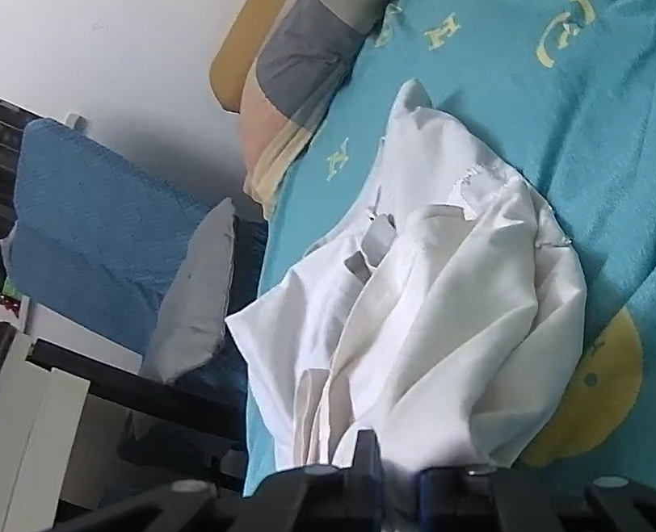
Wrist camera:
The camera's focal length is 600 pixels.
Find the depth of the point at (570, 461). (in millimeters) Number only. 215
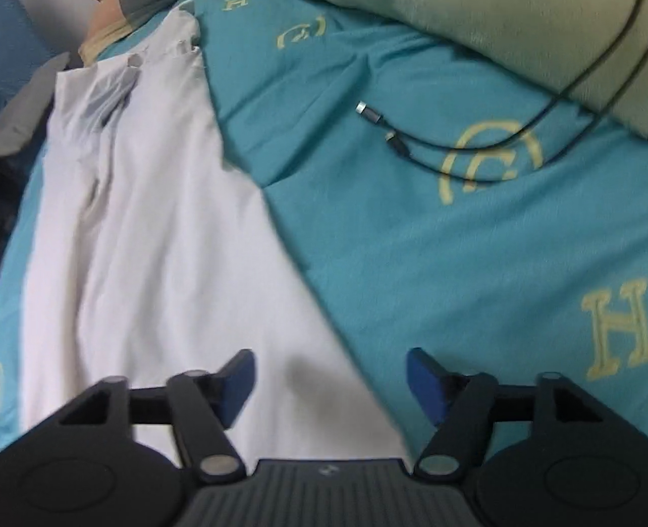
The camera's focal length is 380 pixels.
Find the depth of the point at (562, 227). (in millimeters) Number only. 174
